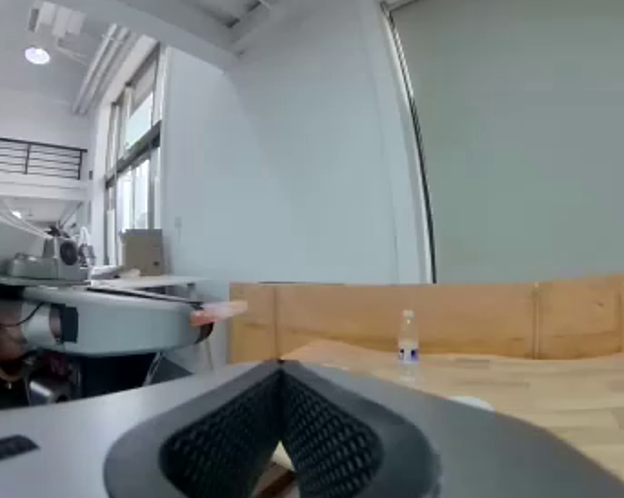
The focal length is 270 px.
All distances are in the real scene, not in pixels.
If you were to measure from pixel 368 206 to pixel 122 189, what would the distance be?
5009mm

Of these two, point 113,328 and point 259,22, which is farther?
point 259,22

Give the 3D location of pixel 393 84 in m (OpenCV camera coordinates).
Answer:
(0.414, -0.801, 1.200)

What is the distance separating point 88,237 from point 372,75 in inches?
241.05

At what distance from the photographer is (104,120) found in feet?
16.433

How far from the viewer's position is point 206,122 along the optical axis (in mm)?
2155

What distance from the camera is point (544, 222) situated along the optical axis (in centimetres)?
104.5

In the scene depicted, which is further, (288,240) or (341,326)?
(288,240)

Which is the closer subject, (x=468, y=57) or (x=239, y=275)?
(x=468, y=57)

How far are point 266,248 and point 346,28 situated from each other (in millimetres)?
1451

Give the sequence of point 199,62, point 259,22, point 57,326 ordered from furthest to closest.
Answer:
point 199,62 > point 259,22 > point 57,326

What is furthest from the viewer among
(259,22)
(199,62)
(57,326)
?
(199,62)

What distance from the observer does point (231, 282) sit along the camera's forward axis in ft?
5.898

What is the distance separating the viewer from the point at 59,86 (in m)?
4.466

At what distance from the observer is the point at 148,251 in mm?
2377

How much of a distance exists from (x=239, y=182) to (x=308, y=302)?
1011 millimetres

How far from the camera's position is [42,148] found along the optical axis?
4532 millimetres

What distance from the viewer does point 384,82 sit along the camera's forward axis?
1.219 meters

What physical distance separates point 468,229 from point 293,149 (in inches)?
41.99

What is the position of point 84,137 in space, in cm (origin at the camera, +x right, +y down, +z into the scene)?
(-571.7, -277.6, 530.0)

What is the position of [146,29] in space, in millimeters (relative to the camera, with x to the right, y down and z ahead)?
(-1163, -1561, 1415)

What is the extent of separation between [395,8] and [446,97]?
73.4 cm

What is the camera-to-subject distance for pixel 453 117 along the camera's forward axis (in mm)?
1233
